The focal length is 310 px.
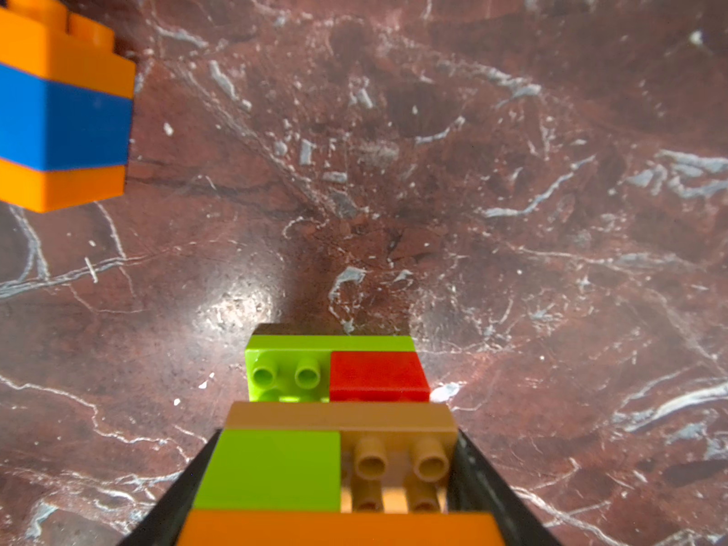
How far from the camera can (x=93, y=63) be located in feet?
0.229

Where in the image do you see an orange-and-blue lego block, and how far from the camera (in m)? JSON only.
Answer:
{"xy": [14, 103], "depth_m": 0.060}

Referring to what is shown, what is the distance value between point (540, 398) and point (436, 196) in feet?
0.313

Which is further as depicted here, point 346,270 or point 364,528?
point 346,270

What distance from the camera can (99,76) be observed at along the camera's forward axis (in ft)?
0.238

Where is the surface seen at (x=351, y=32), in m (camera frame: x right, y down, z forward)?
(-0.004, -0.065, 0.088)

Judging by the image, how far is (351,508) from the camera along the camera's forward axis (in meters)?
0.087

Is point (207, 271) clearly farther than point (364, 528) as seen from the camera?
Yes

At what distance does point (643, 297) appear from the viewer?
12.6 cm

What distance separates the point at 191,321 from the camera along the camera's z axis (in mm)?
115

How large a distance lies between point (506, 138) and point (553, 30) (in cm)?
2.8

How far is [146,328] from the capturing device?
0.376 ft

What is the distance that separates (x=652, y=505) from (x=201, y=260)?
0.237 metres

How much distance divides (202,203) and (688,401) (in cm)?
21.1

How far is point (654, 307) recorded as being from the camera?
0.128 m

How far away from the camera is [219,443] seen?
77mm

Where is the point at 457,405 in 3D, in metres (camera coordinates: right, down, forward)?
(0.040, 0.053, 0.138)
